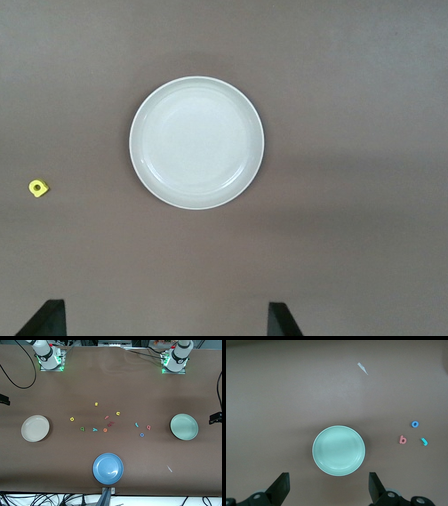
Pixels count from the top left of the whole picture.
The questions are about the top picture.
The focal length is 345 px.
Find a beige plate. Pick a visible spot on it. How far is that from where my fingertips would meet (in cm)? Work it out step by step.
Where the fingertips would meet: pixel (169, 309), depth ≈ 16.4 cm
Beige plate: pixel (198, 143), depth ≈ 52.4 cm
Forward = object depth - fingertip depth = 52.4 - 16.4 = 36.0 cm
Right of the fingertips ≈ 1.9 cm
Down from the fingertips ≈ -12.3 cm
Distance = √(forward² + right² + down²) = √(36.0² + 1.9² + (-12.3)²) = 38.1 cm
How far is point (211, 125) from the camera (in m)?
0.517
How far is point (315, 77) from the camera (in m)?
0.503
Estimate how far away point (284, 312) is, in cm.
13.5
